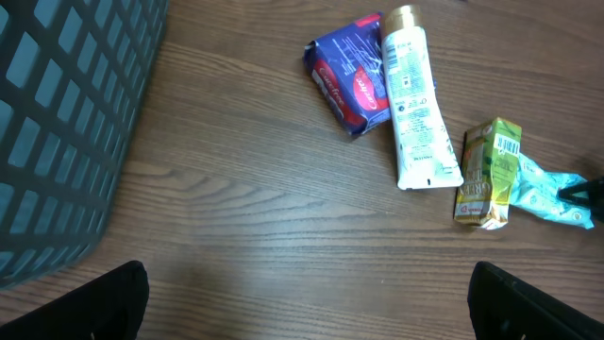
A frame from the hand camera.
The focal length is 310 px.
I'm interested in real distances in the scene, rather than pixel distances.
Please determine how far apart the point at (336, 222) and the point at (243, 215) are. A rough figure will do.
11 cm

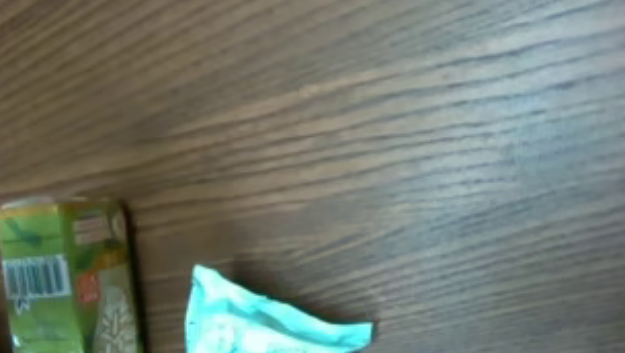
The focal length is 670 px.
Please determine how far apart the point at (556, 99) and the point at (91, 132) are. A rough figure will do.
24 cm

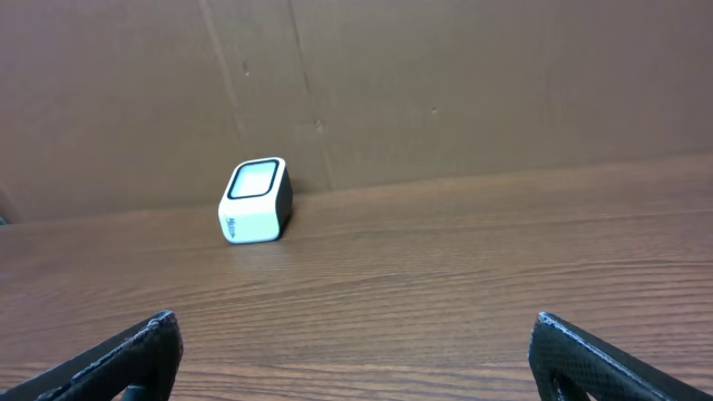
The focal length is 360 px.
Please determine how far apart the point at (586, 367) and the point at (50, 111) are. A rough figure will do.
92 cm

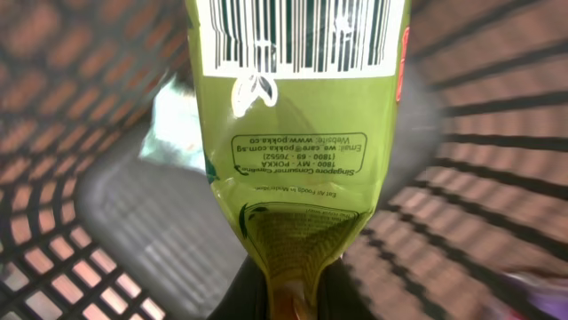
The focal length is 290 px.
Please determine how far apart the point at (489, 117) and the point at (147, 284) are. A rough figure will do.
36 cm

